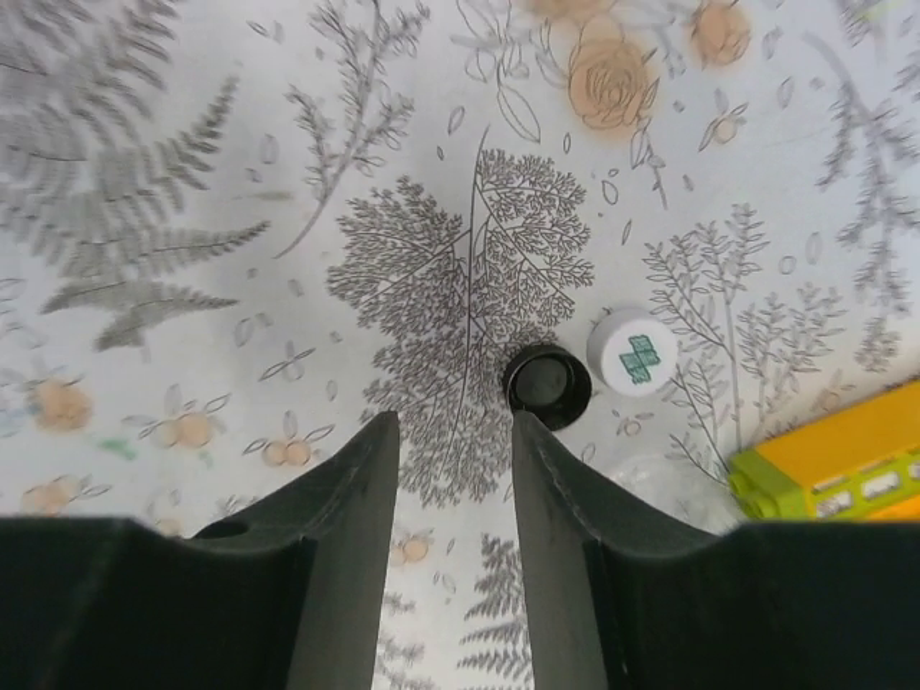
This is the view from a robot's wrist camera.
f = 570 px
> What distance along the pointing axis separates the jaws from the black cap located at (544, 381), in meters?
around 0.042 meters
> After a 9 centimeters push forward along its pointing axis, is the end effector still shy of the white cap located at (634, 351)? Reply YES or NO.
NO
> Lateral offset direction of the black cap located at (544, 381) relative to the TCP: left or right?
right
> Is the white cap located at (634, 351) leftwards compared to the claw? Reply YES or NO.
NO
